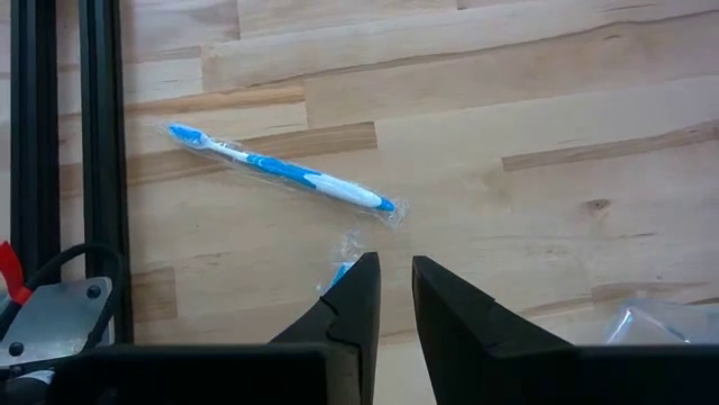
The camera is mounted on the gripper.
estimated depth of the point at (452, 23):
30 cm.
distance camera to the point at (509, 326):
6 cm.
the point at (191, 134) depth from viewpoint:
28 cm.
